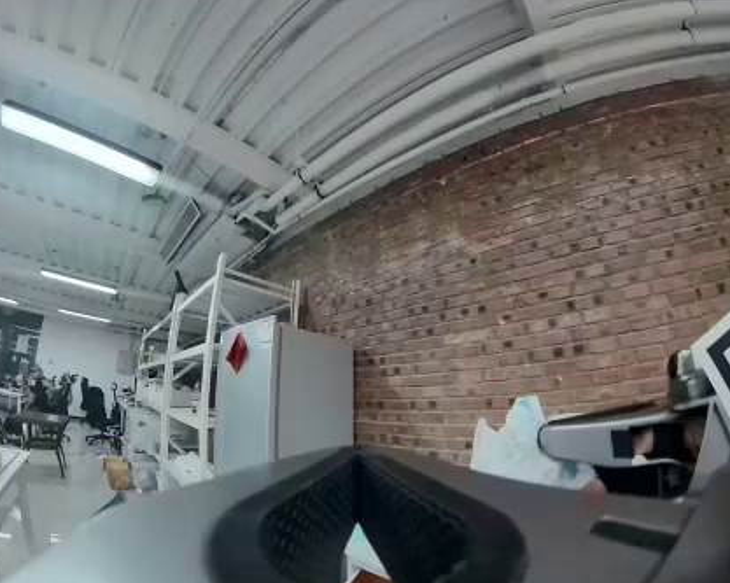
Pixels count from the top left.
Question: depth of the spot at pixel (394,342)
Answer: approximately 136.5 cm

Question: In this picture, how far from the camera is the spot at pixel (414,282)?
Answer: approximately 140.6 cm

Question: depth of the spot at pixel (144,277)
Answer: approximately 322.3 cm

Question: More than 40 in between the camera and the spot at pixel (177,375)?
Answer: yep

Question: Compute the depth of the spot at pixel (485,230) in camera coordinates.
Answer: approximately 124.4 cm

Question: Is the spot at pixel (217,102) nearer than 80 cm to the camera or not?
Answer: nope

